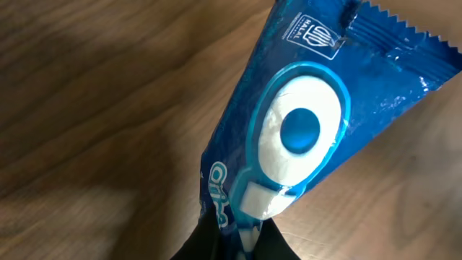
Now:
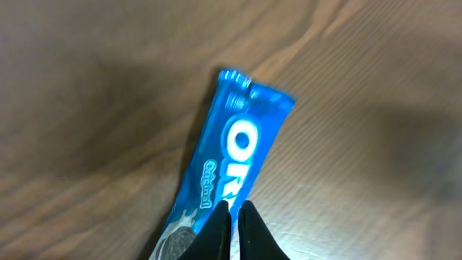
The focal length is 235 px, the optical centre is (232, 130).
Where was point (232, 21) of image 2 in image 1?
out of view
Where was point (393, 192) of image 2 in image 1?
[369, 168]
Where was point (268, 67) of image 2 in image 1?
[247, 31]
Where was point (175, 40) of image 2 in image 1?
out of view
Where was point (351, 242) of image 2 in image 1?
[330, 219]
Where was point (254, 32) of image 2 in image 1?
out of view
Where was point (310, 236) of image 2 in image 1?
[290, 217]
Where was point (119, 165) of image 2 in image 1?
[63, 146]
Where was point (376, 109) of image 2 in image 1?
hidden
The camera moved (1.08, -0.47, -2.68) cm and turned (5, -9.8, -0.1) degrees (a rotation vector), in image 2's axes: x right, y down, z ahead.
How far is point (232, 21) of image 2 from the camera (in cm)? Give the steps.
Match in image 1: out of view, so can't triangulate
Estimated depth ~ 21.2 cm
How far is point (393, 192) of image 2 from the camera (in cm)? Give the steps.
Match in image 1: (369, 168)
Lens distortion: small
With the camera's turn undone = (369, 168) rotated by (-5, 9.8, 0.1) degrees = (433, 196)
Disparity in x = 433 - 393 = 40 px
Pixels from centre = 433 - 232 = 201 px
Depth = (focal length * move right - pixels from centre * move ahead) / disparity = (235 * 1.08 - 201 * (-2.68)) / 40 = (253.8 - (-538.68)) / 40 = 792.48 / 40 = 19.8 cm
